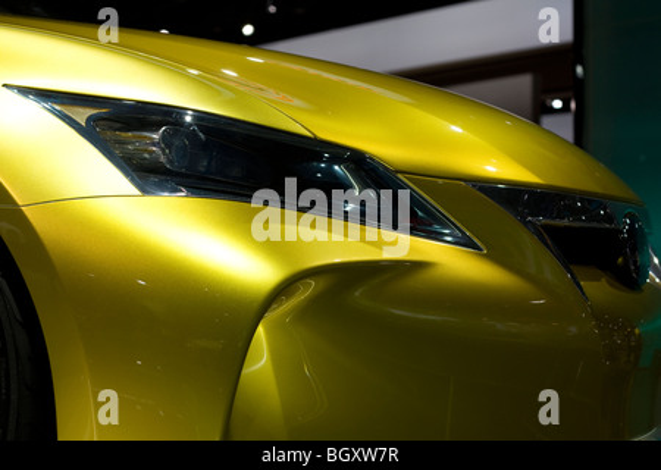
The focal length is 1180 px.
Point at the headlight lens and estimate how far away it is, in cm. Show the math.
Position in the image: (241, 162)
Edge pixels: (8, 87), (475, 246)
Apparent size = sqrt((475 - 8)^2 + (246 - 87)^2) = 493 px
Physical size ≈ 68.0 cm
Distance from the camera = focal length * physical size / apparent size = 1180 * 68.0 / 493 = 162.8 cm
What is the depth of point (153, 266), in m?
1.506
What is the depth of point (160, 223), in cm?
152.3
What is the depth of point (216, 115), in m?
1.627
